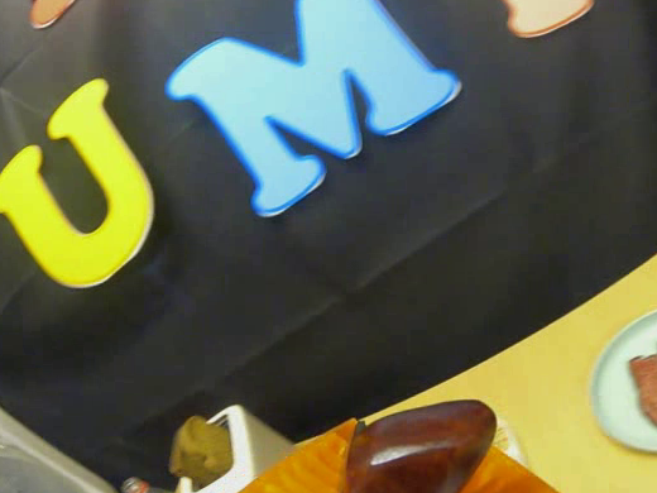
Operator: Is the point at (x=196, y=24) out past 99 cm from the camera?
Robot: no
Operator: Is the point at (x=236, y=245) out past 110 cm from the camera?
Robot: no
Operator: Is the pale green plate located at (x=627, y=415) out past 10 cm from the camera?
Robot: yes
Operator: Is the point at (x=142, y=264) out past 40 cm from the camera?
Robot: yes
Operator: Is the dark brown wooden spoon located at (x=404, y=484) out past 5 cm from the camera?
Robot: yes
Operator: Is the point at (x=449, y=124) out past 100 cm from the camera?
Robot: no
